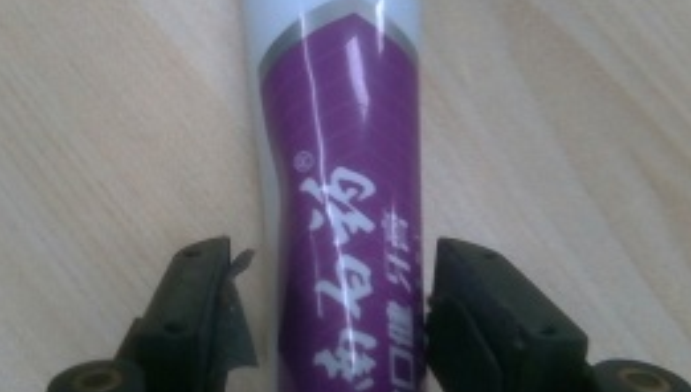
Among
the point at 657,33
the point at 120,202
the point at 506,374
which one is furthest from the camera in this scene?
the point at 657,33

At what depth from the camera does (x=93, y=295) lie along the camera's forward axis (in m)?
0.119

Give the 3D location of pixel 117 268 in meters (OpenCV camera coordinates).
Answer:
(-0.050, 0.016, 0.120)

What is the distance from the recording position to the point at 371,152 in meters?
0.088

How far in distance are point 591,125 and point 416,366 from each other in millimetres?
83

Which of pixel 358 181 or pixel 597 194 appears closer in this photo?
pixel 358 181

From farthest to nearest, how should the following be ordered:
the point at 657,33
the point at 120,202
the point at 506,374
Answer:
the point at 657,33, the point at 120,202, the point at 506,374

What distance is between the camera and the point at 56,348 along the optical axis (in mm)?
116

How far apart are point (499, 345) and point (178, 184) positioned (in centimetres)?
7.9

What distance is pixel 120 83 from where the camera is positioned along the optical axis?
0.127 metres

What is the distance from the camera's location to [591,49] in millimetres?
143

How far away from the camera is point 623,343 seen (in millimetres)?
133

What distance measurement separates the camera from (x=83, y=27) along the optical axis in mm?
128

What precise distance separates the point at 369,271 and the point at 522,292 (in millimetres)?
21

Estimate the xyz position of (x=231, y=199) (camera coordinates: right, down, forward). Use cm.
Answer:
(-2.5, 0.1, 12.6)

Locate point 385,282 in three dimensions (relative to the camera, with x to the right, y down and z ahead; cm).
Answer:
(0.5, 1.2, 8.3)

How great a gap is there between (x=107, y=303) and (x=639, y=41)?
136 millimetres

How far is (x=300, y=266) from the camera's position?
84mm

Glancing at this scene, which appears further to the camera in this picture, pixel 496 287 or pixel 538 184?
pixel 538 184

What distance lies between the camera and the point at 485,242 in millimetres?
133

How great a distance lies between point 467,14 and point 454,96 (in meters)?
0.020

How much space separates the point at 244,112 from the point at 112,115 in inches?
1.17

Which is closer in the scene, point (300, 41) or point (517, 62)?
point (300, 41)
